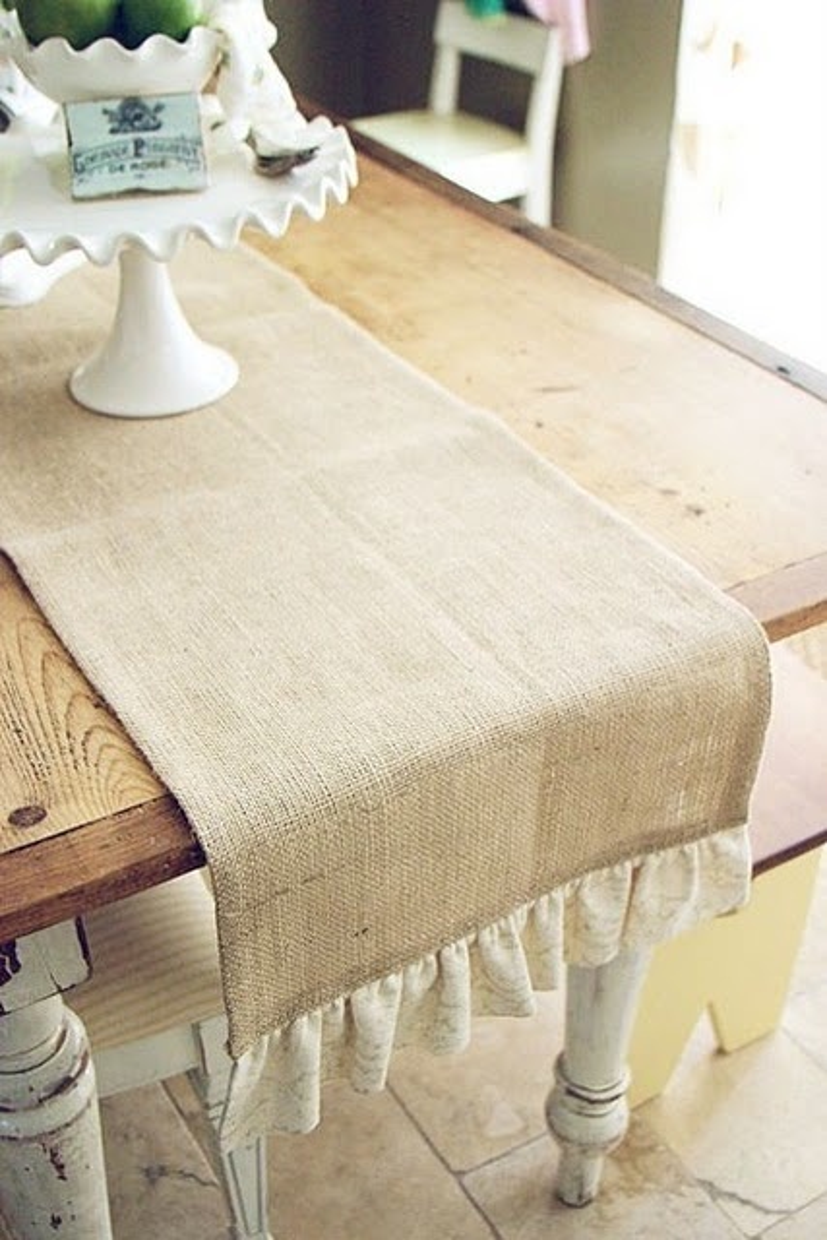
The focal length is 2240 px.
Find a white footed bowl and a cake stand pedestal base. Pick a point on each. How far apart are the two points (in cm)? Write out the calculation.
White footed bowl: at (119, 66), depth ≈ 185.0 cm
Cake stand pedestal base: at (152, 351), depth ≈ 197.4 cm
Difference across the image ≈ 22.1 cm
Depth difference = 197.4 − 185.0 = 12.4 cm
Straight-line distance = √(difference across the image² + depth difference²) = √(22.1² + 12.4²) = 25.3 cm
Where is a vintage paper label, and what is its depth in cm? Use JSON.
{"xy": [136, 146], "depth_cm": 189.4}
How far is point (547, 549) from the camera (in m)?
1.782
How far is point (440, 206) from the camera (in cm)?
251.8
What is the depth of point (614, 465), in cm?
193.2
